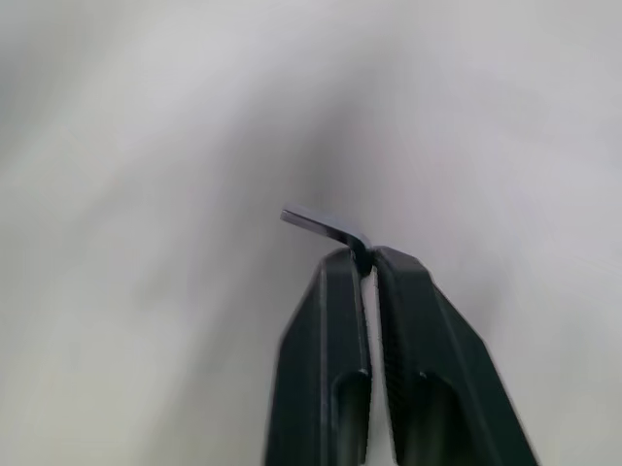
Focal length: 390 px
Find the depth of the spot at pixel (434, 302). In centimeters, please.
7.1 cm
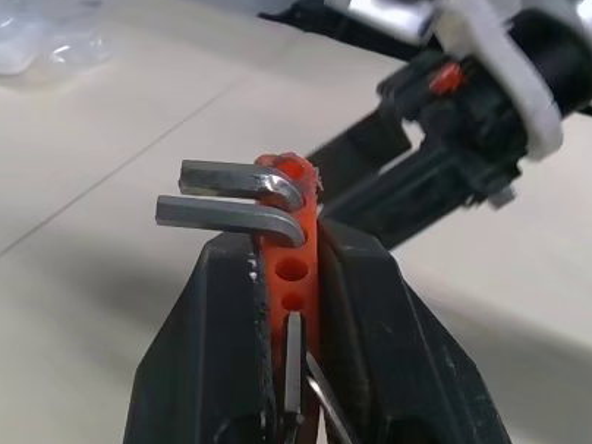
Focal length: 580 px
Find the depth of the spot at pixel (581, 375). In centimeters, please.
31.7 cm
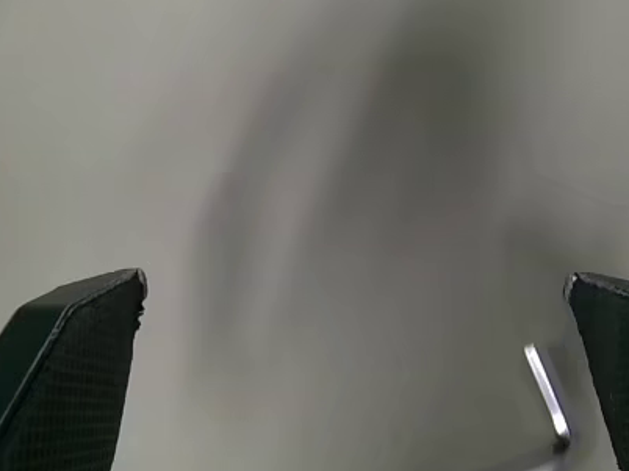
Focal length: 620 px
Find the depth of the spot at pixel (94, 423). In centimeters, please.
7.8 cm
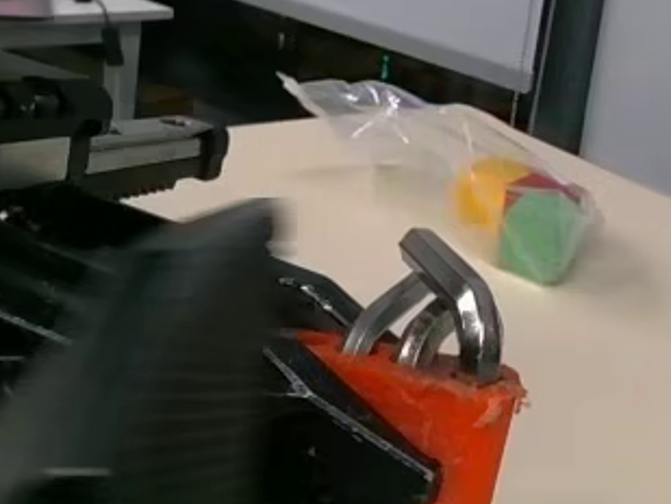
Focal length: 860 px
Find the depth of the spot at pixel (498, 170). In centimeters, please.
60.8 cm
